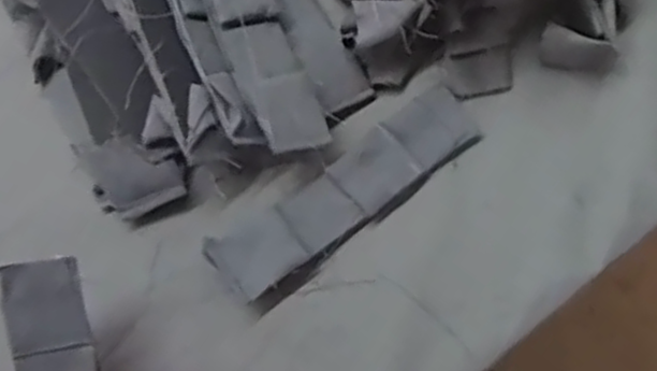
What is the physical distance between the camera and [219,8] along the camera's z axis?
54.0 centimetres

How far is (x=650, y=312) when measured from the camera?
1355mm

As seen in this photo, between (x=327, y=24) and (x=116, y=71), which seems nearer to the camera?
(x=116, y=71)

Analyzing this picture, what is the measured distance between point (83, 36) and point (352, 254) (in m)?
0.23

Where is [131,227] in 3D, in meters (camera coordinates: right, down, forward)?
(-0.136, 0.029, 0.549)

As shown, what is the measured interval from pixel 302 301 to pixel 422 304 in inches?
3.20

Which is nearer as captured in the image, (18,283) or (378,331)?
(18,283)

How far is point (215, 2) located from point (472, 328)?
0.28 m

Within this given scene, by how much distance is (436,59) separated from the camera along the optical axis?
1.860 feet

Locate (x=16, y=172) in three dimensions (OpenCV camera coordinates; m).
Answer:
(-0.218, -0.009, 0.560)

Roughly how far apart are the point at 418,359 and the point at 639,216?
180mm

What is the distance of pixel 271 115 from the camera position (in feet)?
1.70

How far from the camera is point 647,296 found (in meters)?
1.37

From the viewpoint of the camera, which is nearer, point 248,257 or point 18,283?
point 18,283

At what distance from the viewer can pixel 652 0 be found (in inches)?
23.14

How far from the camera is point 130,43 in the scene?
52.9 centimetres

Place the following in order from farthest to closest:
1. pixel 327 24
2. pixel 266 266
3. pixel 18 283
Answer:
1. pixel 327 24
2. pixel 266 266
3. pixel 18 283

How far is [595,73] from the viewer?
563 millimetres

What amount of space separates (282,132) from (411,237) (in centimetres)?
11.4

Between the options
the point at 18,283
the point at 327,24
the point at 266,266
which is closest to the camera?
the point at 18,283

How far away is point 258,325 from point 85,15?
0.24 metres

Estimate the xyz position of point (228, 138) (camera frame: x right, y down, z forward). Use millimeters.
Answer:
(-65, -30, 514)

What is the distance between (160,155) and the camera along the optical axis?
0.53 m
